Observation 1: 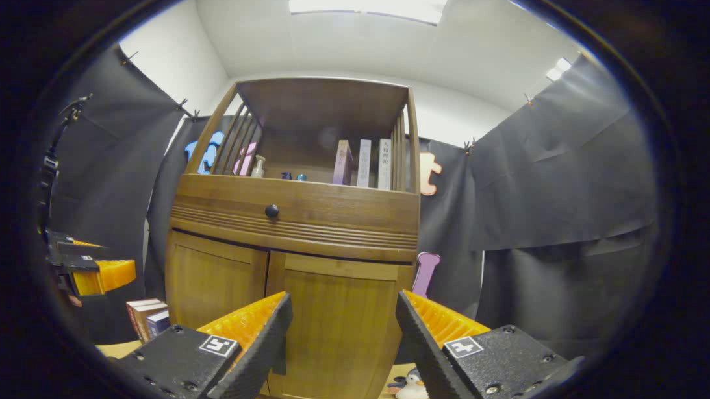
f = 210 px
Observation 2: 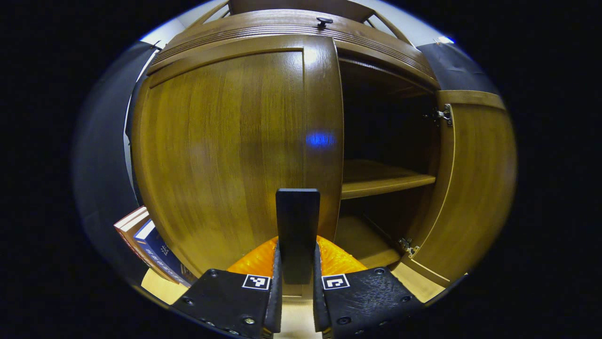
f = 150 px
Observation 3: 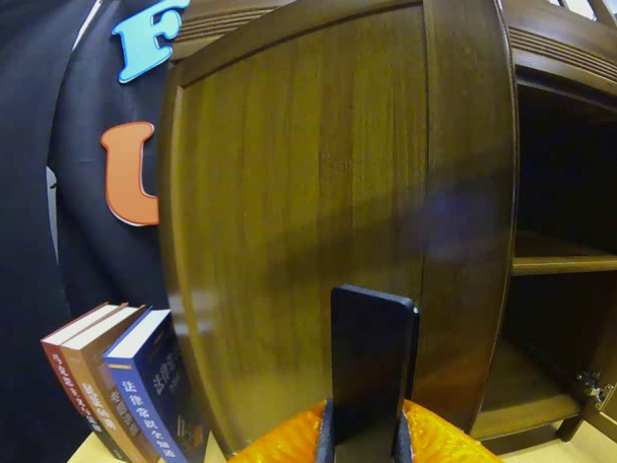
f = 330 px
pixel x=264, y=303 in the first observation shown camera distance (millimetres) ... 108
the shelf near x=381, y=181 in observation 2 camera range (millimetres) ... 224
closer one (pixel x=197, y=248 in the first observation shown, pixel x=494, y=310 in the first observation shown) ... pixel x=197, y=248 in the first observation shown
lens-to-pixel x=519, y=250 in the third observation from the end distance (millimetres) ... 592
